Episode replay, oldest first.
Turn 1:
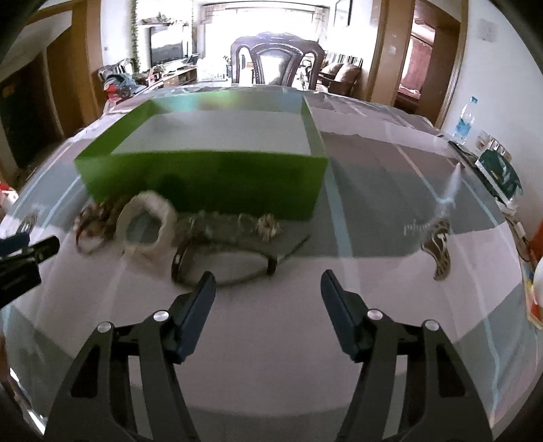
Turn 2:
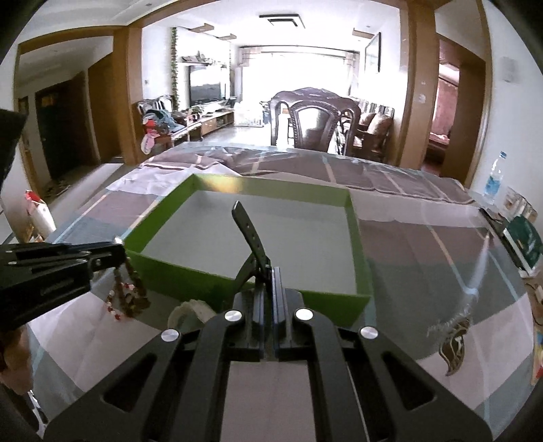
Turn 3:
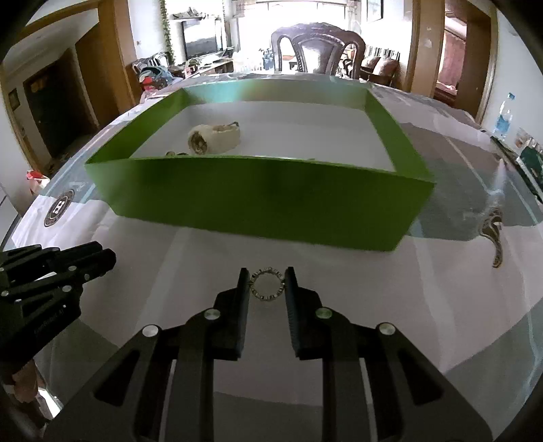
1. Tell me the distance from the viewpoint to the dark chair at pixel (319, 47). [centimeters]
70.6cm.
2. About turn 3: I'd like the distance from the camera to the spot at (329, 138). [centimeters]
25.1cm.
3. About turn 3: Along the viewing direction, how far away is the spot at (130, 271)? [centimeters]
14.5cm.
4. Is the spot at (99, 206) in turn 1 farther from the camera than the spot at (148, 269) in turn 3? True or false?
True.
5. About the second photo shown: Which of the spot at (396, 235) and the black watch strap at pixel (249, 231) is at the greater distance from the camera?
The spot at (396, 235).
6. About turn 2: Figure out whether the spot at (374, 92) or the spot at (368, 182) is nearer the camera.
The spot at (368, 182).
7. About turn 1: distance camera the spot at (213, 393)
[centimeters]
10.2cm.
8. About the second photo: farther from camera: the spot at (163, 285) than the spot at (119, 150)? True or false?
False.
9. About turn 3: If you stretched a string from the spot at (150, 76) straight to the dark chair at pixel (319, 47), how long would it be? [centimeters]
257.6cm.
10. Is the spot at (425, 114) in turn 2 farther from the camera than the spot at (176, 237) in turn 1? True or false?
True.
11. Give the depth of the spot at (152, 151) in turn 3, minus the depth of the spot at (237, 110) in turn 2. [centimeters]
-419.2cm.
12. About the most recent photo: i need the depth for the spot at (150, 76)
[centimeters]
203.3cm.
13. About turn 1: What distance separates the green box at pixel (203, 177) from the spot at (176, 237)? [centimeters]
6.2cm.
